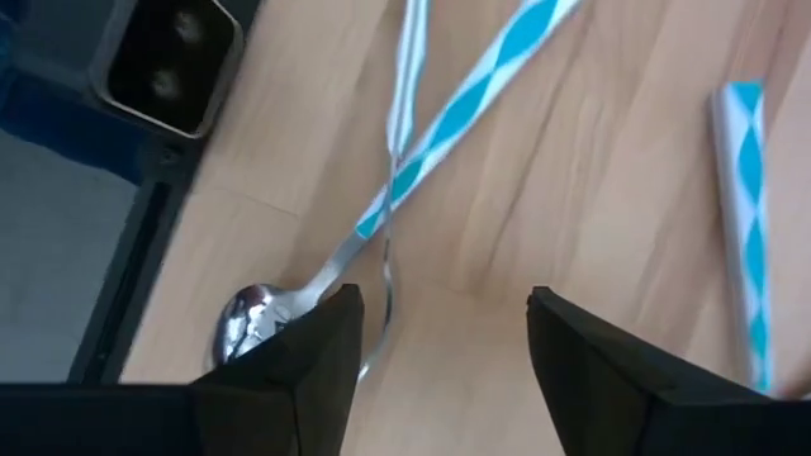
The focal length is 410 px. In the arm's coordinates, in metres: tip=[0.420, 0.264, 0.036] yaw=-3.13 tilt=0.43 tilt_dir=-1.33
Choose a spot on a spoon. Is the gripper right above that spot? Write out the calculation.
Spoon: at (257, 314)
Spot straight below the gripper: (448, 290)
Gap right in the picture ~ -0.062 m
Gap up in the picture ~ -0.008 m
Picture right, in the arm's axes = (cos(yaw), sin(yaw)) = (cos(-3.13), sin(-3.13)) = (-1.000, -0.012)
Picture up, in the arm's axes = (-sin(yaw), cos(yaw)) = (0.012, -1.000)
Move = gap right * picture right + gap up * picture up = -0.062 * (-1.000, -0.012) + (-0.008) * (0.012, -1.000) = (0.062, 0.009) m
Goal = tip + move = (0.420, 0.264) + (0.062, 0.009) = (0.482, 0.273) m
Length of the move = sqrt(0.062**2 + 0.009**2) = 0.063 m
Lined up (within 0.02 m)? 0.063 >= 0.02, so no
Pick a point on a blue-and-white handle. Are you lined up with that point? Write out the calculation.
Blue-and-white handle: at (739, 99)
Spot straight below the gripper: (448, 290)
Gap right in the picture ~ 0.093 m
Gap up in the picture ~ 0.062 m
Picture right, in the arm's axes = (cos(yaw), sin(yaw)) = (cos(-3.13), sin(-3.13)) = (-1.000, -0.012)
Picture up, in the arm's axes = (-sin(yaw), cos(yaw)) = (0.012, -1.000)
Move = gap right * picture right + gap up * picture up = 0.093 * (-1.000, -0.012) + 0.062 * (0.012, -1.000) = (-0.092, -0.063) m
Goal = tip + move = (0.420, 0.264) + (-0.092, -0.063) = (0.328, 0.201) m
Length of the move = sqrt((-0.092)**2 + (-0.063)**2) = 0.112 m
Lined up (within 0.02 m)? 0.112 >= 0.02, so no
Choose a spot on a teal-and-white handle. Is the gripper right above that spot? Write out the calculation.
Teal-and-white handle: at (536, 19)
Spot straight below the gripper: (448, 290)
Gap right in the picture ~ 0.029 m
Gap up in the picture ~ 0.090 m
Picture right, in the arm's axes = (cos(yaw), sin(yaw)) = (cos(-3.13), sin(-3.13)) = (-1.000, -0.012)
Picture up, in the arm's axes = (-sin(yaw), cos(yaw)) = (0.012, -1.000)
Move = gap right * picture right + gap up * picture up = 0.029 * (-1.000, -0.012) + 0.090 * (0.012, -1.000) = (-0.028, -0.090) m
Goal = tip + move = (0.420, 0.264) + (-0.028, -0.090) = (0.392, 0.174) m
Length of the move = sqrt((-0.028)**2 + (-0.090)**2) = 0.094 m
Lined up (within 0.02 m)? 0.094 >= 0.02, so no
